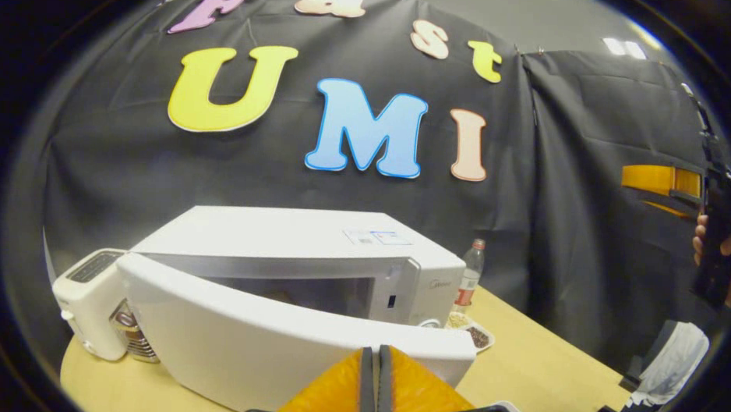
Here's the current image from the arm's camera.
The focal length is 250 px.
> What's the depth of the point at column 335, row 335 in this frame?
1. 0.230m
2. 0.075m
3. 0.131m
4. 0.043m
3.
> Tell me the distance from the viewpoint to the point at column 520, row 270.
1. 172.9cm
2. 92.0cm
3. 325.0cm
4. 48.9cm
2.
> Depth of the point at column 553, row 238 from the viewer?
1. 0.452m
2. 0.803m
2.
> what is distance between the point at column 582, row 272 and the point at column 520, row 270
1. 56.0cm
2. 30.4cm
2.
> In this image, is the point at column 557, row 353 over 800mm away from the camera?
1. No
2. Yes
1.
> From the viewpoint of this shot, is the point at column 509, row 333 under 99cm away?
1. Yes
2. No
1.
